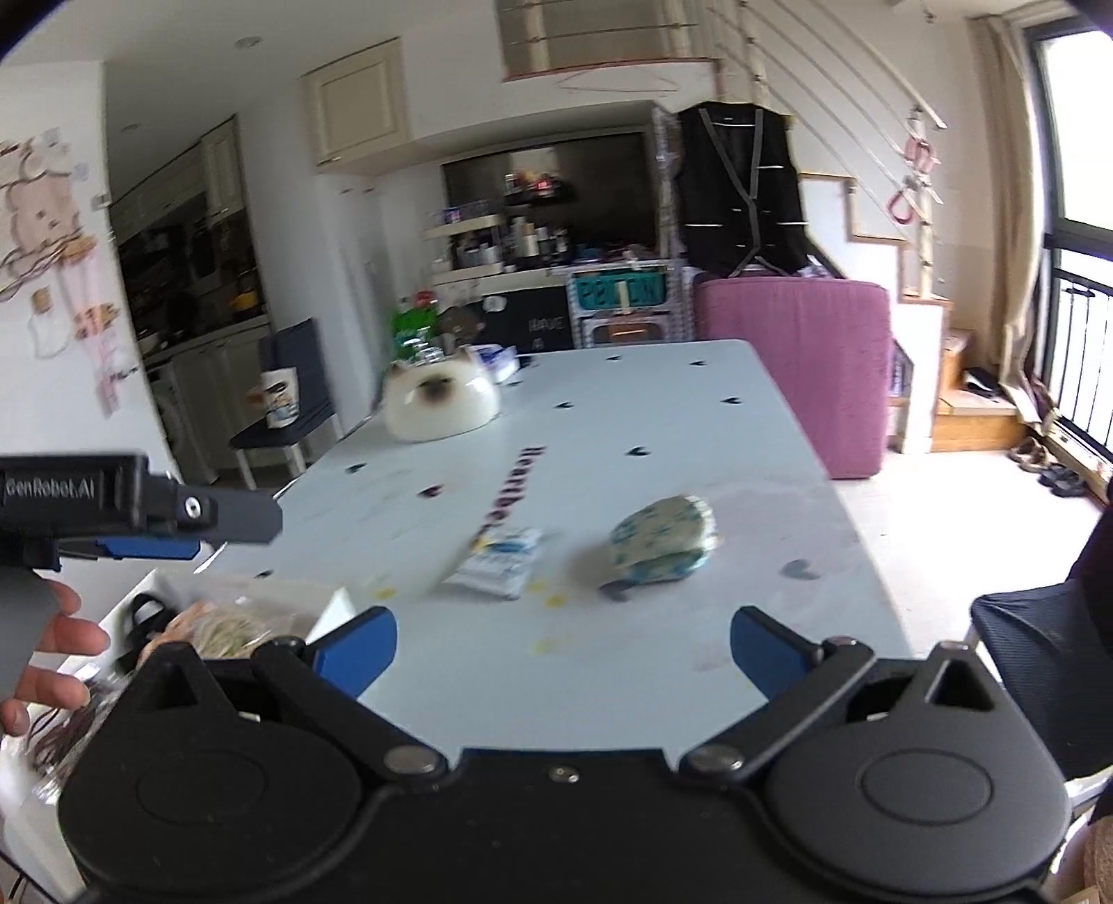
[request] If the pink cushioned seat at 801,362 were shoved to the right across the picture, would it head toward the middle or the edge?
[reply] the edge
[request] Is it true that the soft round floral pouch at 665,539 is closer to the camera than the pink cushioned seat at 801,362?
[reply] yes
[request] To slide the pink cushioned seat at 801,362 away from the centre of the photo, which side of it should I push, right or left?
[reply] left
